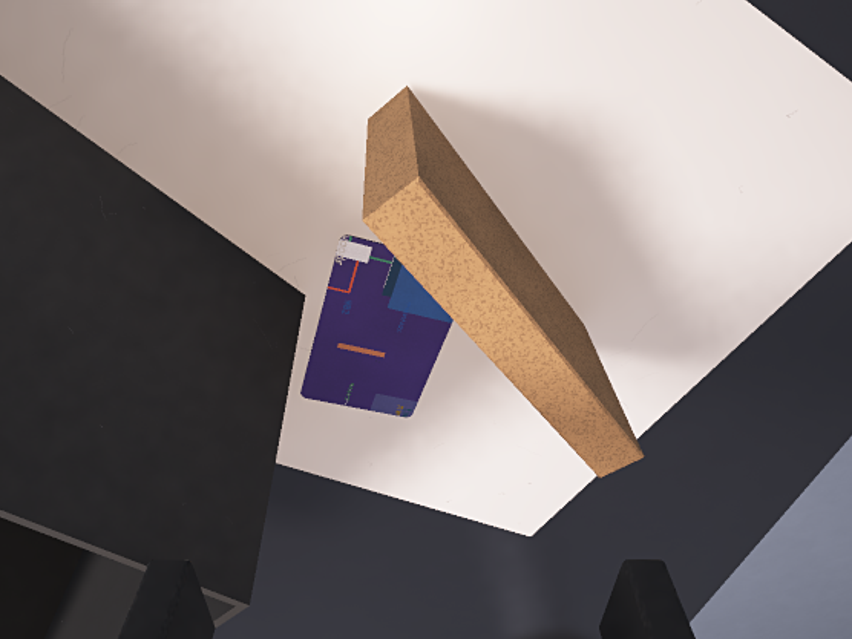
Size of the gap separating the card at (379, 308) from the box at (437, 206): 5 mm
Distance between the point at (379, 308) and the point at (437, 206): 110 mm
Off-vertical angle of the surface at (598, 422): 90°
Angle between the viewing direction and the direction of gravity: 35°
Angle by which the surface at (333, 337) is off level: 0°
